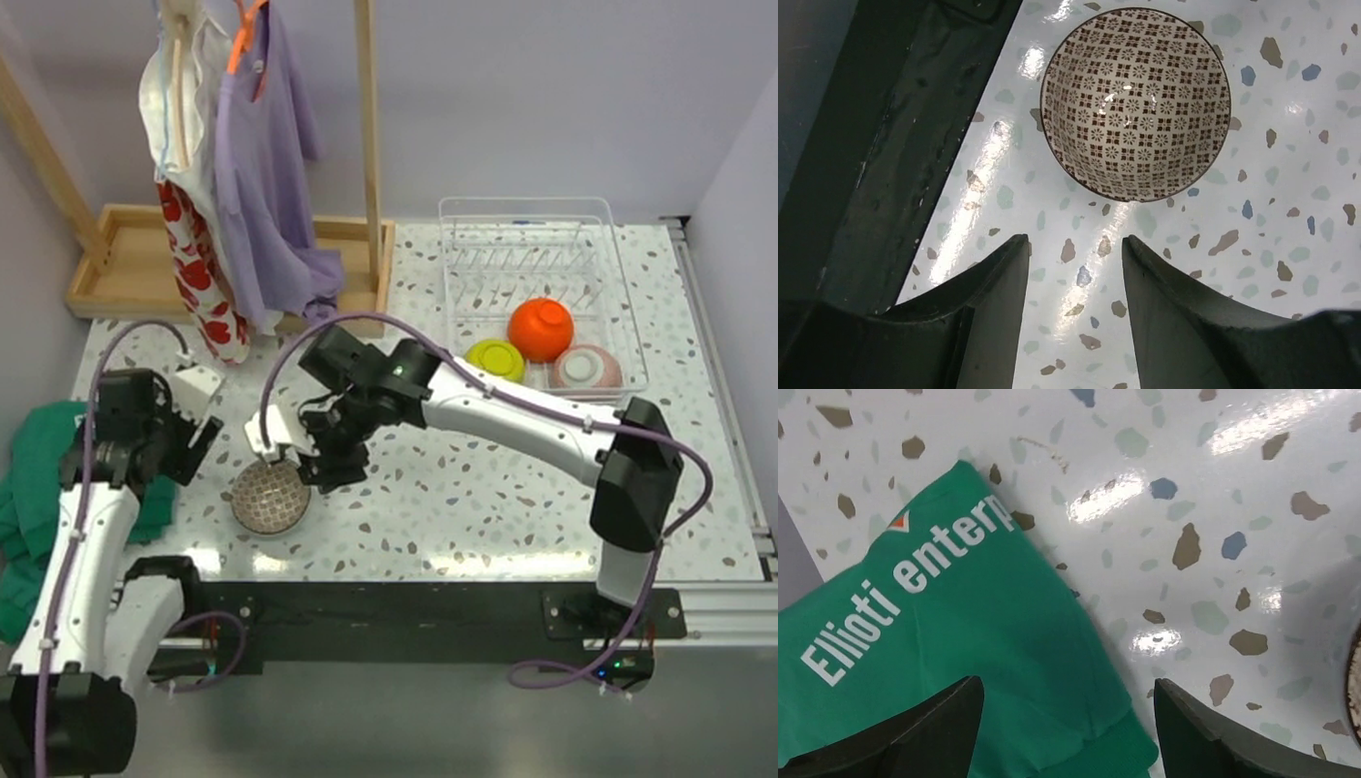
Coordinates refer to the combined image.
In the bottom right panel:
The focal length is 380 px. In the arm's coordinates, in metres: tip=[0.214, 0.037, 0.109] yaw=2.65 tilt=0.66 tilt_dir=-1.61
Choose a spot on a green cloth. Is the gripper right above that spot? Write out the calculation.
Green cloth: at (947, 628)
Going straight down, the gripper lands at: (1124, 621)
Gap right in the picture ≈ -0.086 m
Gap up in the picture ≈ 0.004 m
Picture right, in the arm's axes = (cos(yaw), sin(yaw)) = (cos(2.65), sin(2.65)) = (-0.882, 0.472)
Picture up, in the arm's axes = (-sin(yaw), cos(yaw)) = (-0.472, -0.882)
Move = gap right · picture right + gap up · picture up = -0.086 · (-0.882, 0.472) + 0.004 · (-0.472, -0.882) = (0.074, -0.044) m
Goal = tip + move = (0.214, 0.037) + (0.074, -0.044) = (0.288, -0.007) m
Length of the move = √(0.074² + (-0.044)²) = 0.086 m
Lined up (within 0.02 m)? 0.086 ≥ 0.02, so no
